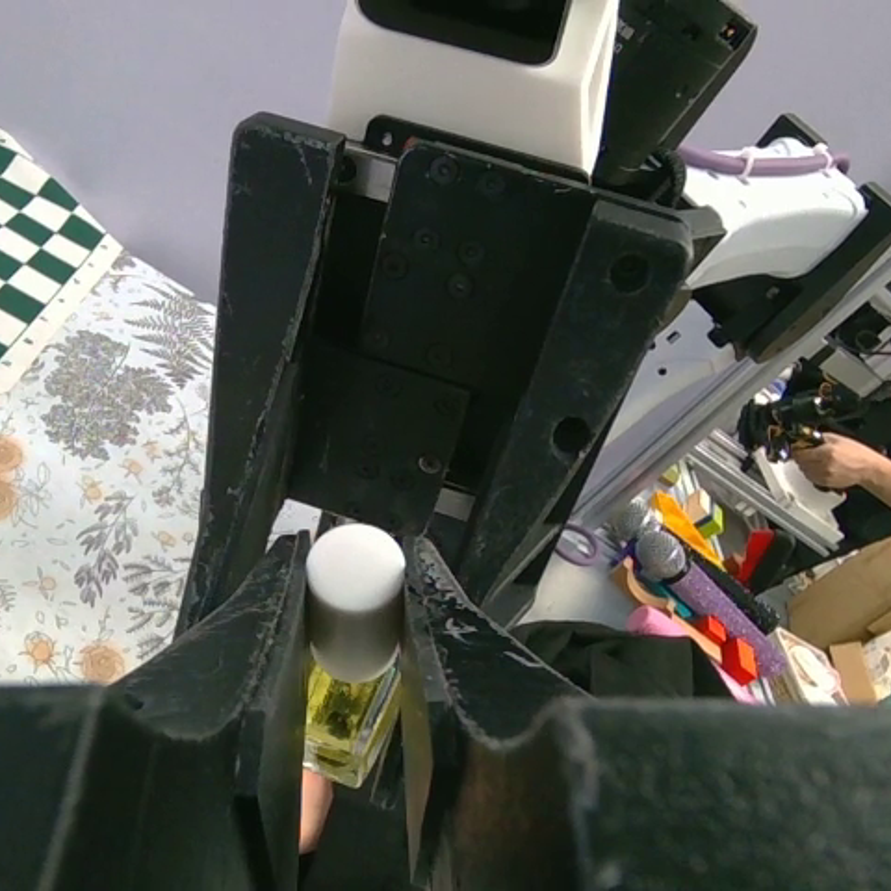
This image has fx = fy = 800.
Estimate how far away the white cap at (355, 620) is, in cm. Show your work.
Physical size ≈ 2.5 cm
Edges: (355, 524), (355, 682)
Size in the image = 682 - 524 = 158 px
Distance = focal length · physical size / size in the image = 800 · 2.5 / 158 = 12.7 cm
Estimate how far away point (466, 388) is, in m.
0.19
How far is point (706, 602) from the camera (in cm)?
93.3
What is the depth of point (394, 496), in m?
0.21
